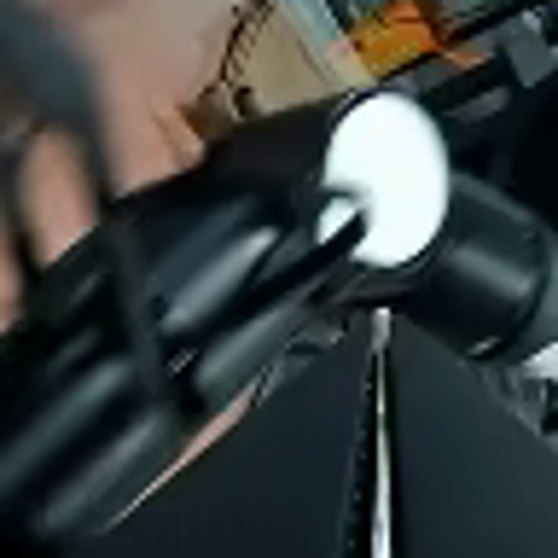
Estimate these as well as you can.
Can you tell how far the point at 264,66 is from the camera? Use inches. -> 39.4
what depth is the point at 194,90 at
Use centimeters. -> 96.5
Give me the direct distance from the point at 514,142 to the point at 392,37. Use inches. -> 16.0
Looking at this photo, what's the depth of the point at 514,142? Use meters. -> 1.815
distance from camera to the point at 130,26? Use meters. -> 0.924
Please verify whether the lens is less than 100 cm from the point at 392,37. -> no
